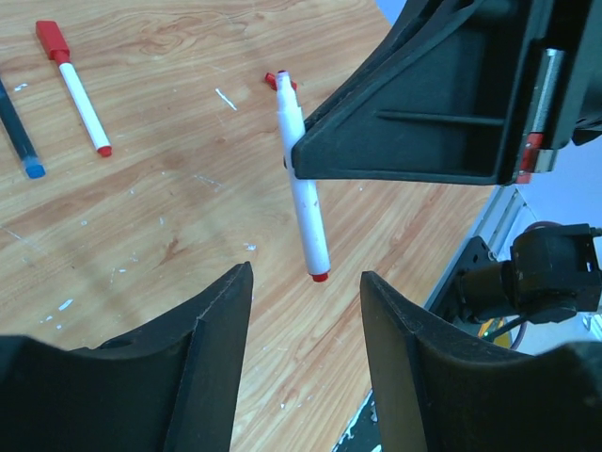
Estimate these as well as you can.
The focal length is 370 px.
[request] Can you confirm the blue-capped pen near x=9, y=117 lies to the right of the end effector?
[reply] nope
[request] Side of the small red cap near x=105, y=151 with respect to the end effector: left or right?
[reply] left
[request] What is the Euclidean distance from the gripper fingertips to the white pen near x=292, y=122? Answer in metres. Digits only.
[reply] 0.060
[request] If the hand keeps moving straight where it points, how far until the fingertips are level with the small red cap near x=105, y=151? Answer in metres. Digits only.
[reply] 0.126
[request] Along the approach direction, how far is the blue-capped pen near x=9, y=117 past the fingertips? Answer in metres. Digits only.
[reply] 0.117
